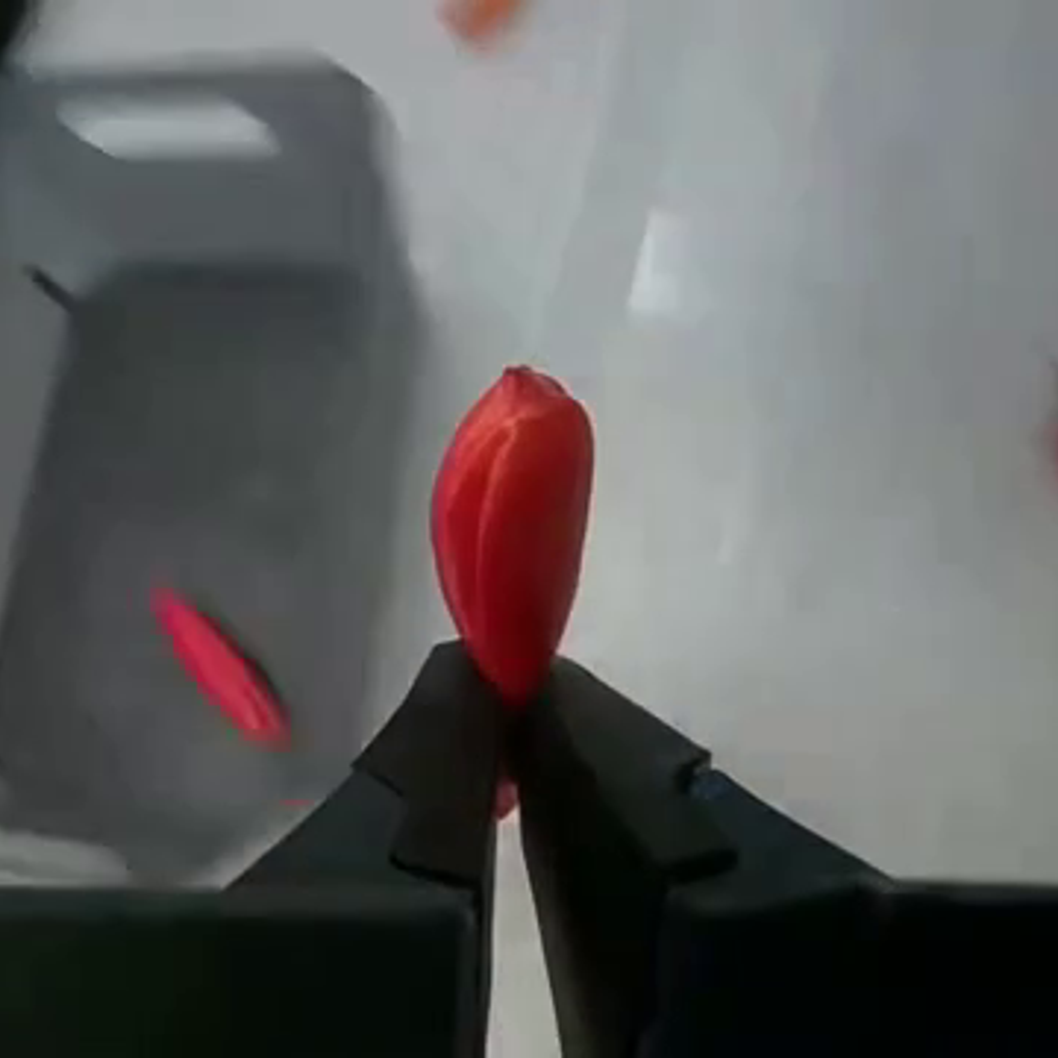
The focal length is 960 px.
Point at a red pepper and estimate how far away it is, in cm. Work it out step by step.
Location: (515, 465)
Edges: (432, 521), (580, 546)
Size in the image = sqrt((580 - 432)**2 + (546 - 521)**2) = 150 px
True size ~ 1.6 cm
Distance = focal length * true size / size in the image = 960 * 1.6 / 150 = 10.2 cm
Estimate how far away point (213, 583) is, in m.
0.29
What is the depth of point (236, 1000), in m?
0.04
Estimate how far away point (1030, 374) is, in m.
0.25
